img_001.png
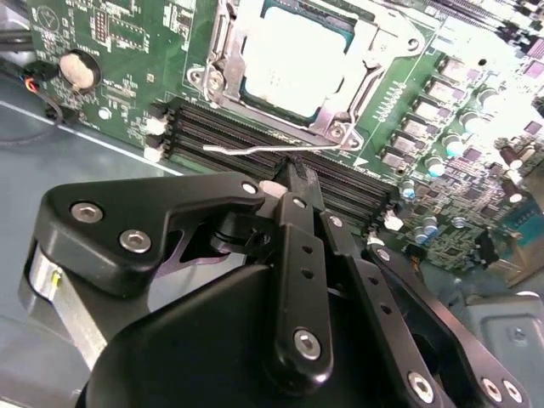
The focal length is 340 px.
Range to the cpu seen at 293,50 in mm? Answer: 157 millimeters
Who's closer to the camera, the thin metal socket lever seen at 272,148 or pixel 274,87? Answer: Pixel 274,87
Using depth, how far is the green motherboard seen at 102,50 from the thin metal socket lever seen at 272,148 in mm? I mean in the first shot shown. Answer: 110 millimeters
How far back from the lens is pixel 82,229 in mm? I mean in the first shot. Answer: 68 millimeters
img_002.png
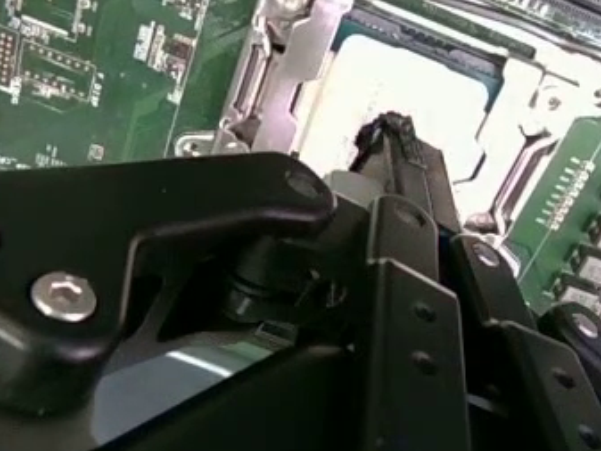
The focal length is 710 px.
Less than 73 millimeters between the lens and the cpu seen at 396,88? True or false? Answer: False
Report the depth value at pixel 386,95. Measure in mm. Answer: 176 millimeters
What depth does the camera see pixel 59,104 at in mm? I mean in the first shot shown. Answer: 216 millimeters
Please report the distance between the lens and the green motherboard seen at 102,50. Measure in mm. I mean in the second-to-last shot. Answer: 186 millimeters
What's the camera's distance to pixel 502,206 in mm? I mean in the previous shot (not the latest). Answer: 196 millimeters
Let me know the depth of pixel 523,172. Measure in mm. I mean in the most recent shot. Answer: 183 millimeters
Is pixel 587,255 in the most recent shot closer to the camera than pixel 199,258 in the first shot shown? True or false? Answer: False
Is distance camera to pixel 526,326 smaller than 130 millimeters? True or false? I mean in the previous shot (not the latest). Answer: False
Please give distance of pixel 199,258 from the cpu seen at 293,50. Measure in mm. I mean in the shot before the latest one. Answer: 108 millimeters
